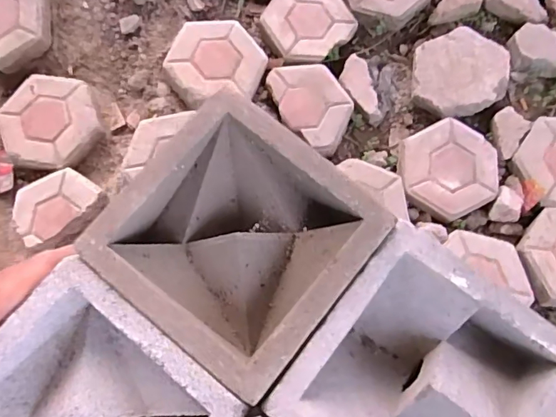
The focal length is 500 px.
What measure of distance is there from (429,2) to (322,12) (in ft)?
0.856

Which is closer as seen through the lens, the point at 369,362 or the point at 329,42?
the point at 369,362

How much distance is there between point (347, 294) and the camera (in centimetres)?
41.9

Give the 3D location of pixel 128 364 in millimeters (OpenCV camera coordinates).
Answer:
(-132, 137, 442)

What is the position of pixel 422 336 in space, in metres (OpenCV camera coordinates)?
(0.130, 0.115, 0.451)

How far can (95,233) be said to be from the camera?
42.2 centimetres

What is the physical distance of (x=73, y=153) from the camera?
3.396ft

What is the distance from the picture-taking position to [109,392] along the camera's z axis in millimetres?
422

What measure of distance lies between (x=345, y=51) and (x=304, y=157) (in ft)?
2.656

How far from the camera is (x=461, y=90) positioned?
111.0 centimetres

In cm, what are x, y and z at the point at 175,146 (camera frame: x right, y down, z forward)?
(-9.1, -5.4, 44.0)

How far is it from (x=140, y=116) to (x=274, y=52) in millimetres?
331

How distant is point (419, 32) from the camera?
1192mm

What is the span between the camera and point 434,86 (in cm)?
111.8

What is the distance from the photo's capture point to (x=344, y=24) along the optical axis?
1.142 metres

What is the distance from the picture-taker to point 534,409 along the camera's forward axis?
1.318 feet

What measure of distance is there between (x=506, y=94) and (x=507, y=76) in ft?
0.129

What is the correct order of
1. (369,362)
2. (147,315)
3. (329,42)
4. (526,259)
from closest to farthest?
(147,315), (369,362), (526,259), (329,42)

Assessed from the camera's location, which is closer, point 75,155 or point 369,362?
point 369,362

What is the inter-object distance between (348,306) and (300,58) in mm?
807

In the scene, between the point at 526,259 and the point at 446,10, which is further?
the point at 446,10

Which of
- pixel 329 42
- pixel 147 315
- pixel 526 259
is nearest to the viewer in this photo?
pixel 147 315

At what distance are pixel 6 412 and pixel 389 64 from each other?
3.406 feet
